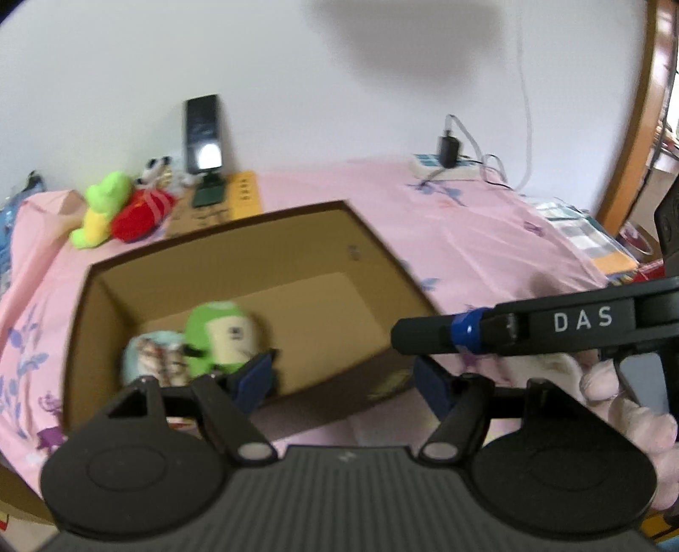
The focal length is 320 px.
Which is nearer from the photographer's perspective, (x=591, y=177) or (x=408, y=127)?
(x=408, y=127)

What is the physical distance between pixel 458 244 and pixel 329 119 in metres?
0.398

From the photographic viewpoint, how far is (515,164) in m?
0.868

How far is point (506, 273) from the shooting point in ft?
1.456

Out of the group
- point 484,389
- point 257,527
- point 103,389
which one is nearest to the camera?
point 257,527

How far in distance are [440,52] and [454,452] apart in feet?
2.620

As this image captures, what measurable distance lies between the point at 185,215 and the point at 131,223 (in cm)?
10.8

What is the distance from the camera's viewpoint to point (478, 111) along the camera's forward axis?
70.9cm

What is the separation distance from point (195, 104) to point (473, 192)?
2.021 ft

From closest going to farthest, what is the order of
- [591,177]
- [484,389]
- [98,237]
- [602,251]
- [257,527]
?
[257,527] → [484,389] → [98,237] → [602,251] → [591,177]

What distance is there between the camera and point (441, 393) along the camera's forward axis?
10.8cm

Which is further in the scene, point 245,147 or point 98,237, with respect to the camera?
point 245,147

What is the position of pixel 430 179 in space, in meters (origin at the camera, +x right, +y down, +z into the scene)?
(0.179, -0.230, 0.664)

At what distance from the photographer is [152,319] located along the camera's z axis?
347mm

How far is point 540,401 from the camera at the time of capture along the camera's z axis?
73mm

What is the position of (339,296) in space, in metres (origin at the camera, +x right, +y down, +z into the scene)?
(-0.014, 0.017, 0.400)

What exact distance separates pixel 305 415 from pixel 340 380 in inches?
2.04

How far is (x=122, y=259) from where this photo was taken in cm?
28.4

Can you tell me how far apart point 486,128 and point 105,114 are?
0.951 meters

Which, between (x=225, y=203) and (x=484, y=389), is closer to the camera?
(x=484, y=389)

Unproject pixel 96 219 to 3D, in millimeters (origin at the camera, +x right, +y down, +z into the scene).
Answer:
(-468, -117, 434)

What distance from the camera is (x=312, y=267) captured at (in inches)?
16.11

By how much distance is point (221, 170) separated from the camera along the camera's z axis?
63.3 cm
